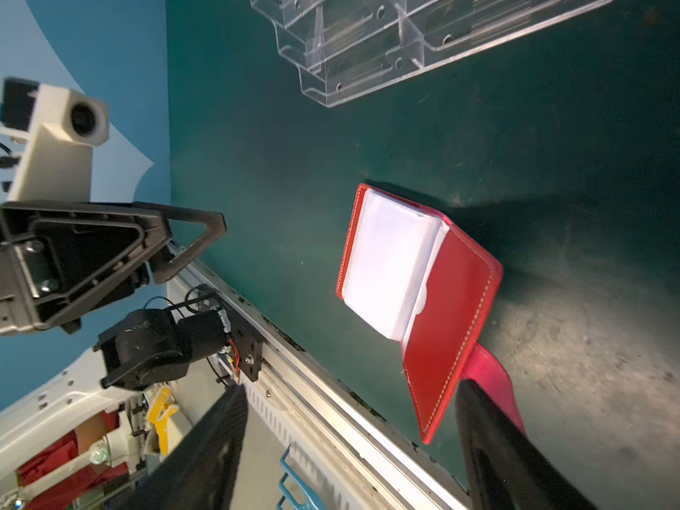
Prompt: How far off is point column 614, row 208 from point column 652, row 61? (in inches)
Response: 2.5 in.

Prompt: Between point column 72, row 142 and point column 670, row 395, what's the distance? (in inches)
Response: 14.2 in.

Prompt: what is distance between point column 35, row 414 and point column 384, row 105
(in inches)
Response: 17.5 in.

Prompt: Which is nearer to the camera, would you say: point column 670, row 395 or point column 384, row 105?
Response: Point column 670, row 395.

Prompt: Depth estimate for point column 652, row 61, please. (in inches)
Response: 5.0 in.

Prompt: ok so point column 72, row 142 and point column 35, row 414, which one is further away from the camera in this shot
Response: Point column 35, row 414.

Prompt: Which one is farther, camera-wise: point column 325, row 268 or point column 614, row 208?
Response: Point column 325, row 268.

